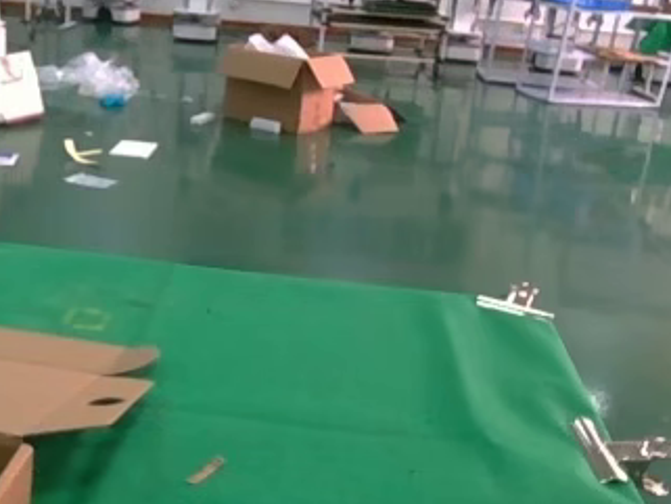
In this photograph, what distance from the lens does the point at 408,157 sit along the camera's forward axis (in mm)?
4361

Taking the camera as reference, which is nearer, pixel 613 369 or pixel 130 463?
pixel 130 463

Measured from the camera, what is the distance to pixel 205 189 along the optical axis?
3.57 meters

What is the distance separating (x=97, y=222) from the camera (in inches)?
120.91

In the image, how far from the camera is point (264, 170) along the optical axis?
12.846ft

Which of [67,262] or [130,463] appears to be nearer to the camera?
[130,463]

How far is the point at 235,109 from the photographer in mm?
4491

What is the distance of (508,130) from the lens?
5062 millimetres

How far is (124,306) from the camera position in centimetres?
76.4

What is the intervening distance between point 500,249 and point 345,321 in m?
2.58

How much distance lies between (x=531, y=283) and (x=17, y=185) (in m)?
2.10

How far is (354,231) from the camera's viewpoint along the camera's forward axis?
10.905ft

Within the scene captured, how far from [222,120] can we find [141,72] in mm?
1280

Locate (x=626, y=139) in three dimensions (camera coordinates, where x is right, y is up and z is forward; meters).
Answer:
(1.755, 0.694, 5.168)

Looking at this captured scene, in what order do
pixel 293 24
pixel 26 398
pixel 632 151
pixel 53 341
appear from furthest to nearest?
pixel 293 24
pixel 632 151
pixel 53 341
pixel 26 398

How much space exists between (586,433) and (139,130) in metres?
3.92

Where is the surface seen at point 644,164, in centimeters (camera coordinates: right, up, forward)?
(169.8, 49.2, 471.4)

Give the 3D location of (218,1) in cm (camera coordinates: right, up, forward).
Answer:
(-98.9, 211.9, 676.3)

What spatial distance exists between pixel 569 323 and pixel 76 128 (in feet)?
8.88

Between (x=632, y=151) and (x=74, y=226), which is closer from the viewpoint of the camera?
(x=74, y=226)

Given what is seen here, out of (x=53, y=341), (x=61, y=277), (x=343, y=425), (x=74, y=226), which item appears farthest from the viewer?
(x=74, y=226)

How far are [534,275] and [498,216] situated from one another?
0.60 m

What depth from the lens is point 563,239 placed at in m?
3.48
